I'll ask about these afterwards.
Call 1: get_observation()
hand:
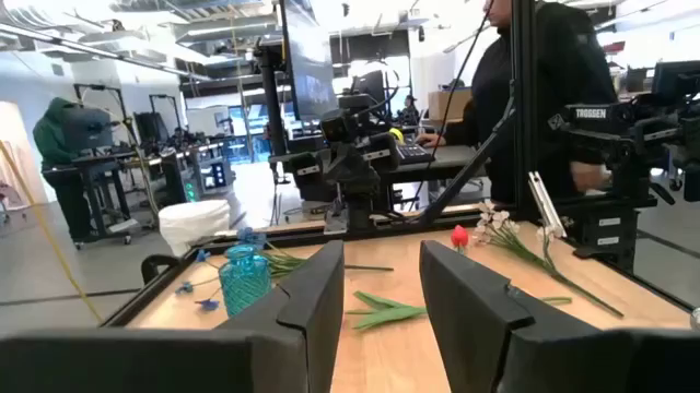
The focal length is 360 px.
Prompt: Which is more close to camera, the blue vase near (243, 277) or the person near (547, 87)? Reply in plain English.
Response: That would be the blue vase.

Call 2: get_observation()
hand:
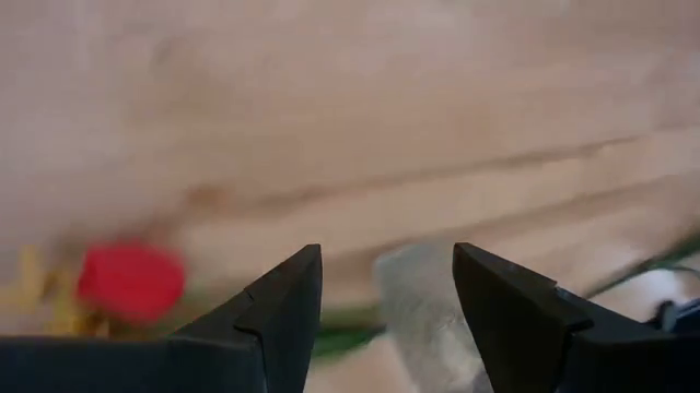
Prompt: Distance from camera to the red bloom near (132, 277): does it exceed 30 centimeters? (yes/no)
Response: No

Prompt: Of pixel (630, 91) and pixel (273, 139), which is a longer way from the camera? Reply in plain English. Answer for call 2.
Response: Pixel (630, 91) is the more distant one.

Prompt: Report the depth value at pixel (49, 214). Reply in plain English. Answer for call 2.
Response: 17.1 centimeters or so.

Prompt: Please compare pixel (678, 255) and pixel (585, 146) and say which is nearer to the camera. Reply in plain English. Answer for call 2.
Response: pixel (585, 146)

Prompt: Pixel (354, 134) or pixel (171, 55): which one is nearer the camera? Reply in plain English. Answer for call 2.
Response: Should be pixel (171, 55).

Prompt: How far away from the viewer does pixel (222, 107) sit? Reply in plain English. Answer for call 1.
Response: Pixel (222, 107) sits about 469.0 centimeters away.

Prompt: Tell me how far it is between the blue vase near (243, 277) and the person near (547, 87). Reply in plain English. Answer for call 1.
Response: The distance is about 74.1 centimeters.

